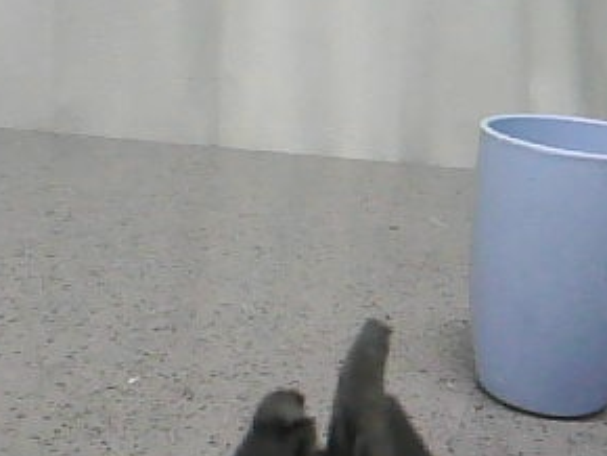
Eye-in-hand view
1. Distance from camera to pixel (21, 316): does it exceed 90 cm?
No.
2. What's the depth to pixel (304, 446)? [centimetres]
11 cm.
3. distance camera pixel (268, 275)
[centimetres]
52 cm.
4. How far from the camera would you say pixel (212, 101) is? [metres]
0.79 m.
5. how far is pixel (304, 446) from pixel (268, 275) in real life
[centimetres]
42 cm.
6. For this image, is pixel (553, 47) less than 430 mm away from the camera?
No.
